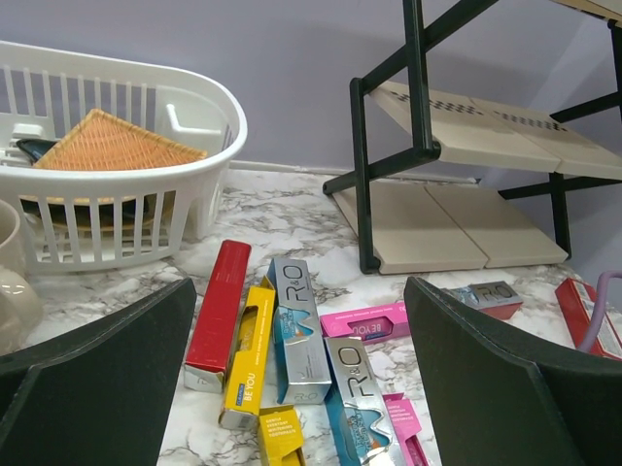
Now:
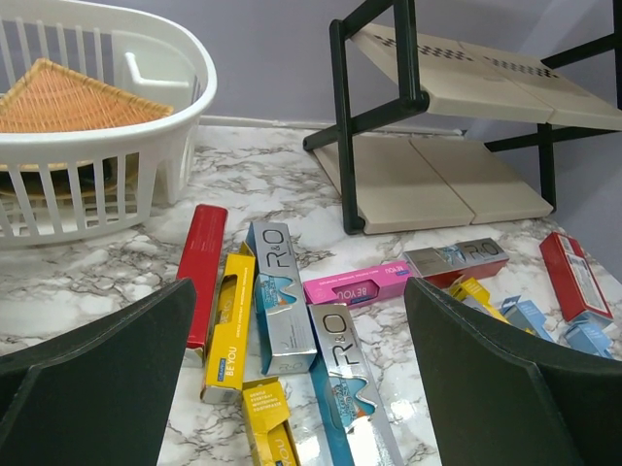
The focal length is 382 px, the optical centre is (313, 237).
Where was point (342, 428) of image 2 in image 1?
[357, 459]
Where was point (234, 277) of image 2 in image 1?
[255, 308]
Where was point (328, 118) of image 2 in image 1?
[347, 165]
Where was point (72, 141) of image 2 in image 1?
[121, 178]
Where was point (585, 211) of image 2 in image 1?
[601, 258]
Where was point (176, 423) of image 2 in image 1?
[194, 446]
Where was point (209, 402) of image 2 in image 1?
[226, 427]
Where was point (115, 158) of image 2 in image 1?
[154, 195]
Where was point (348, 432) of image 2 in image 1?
[363, 463]
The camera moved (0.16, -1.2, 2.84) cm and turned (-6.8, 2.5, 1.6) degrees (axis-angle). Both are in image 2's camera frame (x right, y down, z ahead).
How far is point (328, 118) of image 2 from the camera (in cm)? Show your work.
Match in image 1: (347, 165)
Lens distortion: small
Corrected for the turn = (347, 165) rotated by (6.8, -2.5, -1.6) degrees = (328, 116)
Shift in y = 116 − 118 = -2 px, too small to triangulate
Estimated depth ≈ 81.9 cm
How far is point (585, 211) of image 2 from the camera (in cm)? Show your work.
Match in image 1: (601, 258)
Lens distortion: small
Corrected for the turn = (601, 258) rotated by (6.8, -2.5, -1.6) degrees = (576, 205)
Shift in x = 576 − 585 = -9 px, too small to triangulate
Estimated depth ≈ 80.0 cm
